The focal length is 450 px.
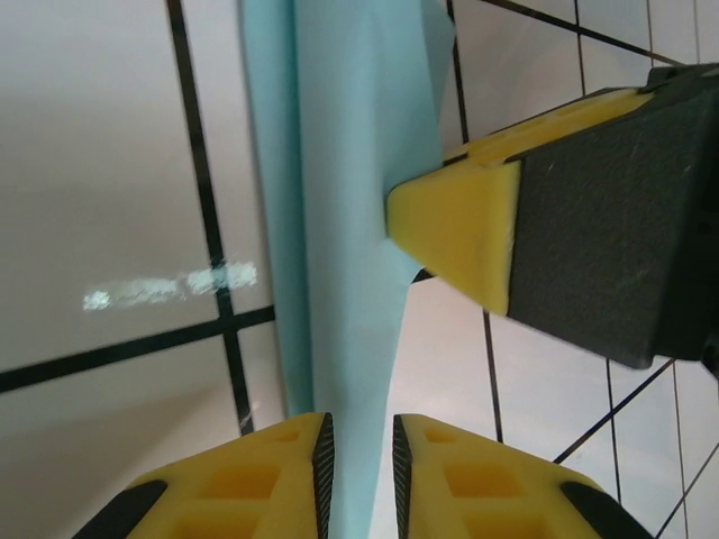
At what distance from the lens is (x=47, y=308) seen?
0.278 ft

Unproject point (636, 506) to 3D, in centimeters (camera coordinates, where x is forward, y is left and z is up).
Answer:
(25.9, -16.4, -13.8)

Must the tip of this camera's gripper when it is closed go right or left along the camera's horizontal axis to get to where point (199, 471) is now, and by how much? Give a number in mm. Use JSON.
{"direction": "left", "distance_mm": 26}

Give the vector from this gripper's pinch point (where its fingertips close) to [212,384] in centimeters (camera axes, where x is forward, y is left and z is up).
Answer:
(1.1, 3.6, 0.8)

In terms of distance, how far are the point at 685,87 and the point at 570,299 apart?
49 mm

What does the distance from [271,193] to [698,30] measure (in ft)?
1.311

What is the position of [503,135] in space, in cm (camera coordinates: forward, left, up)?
(12.4, -4.1, 3.8)

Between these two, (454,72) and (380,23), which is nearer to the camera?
(380,23)

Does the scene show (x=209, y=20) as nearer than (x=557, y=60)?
Yes

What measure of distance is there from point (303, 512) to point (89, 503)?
2.27 inches

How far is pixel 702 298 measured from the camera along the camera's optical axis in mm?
95

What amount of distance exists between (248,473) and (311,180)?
7.0 cm

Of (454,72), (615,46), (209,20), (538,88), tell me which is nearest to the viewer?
(209,20)

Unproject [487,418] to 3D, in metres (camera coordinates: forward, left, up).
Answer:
(0.170, -0.050, -0.056)

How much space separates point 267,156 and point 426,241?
4.6 cm

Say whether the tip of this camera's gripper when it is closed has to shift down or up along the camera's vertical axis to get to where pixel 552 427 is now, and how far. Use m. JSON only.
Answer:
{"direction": "down", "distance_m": 0.036}

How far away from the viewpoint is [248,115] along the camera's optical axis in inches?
4.36

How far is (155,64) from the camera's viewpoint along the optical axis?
0.318 feet

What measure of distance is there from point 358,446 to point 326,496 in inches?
1.78

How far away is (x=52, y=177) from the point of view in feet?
0.280

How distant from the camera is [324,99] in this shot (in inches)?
4.26

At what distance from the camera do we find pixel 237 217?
10.9 cm

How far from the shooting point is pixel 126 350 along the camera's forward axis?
0.306ft

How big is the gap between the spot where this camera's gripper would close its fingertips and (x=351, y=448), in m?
0.037

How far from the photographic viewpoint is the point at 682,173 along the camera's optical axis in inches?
3.22

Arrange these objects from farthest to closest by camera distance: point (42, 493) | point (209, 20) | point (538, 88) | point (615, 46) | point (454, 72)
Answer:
point (615, 46), point (538, 88), point (454, 72), point (209, 20), point (42, 493)

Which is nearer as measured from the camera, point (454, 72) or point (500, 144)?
point (500, 144)
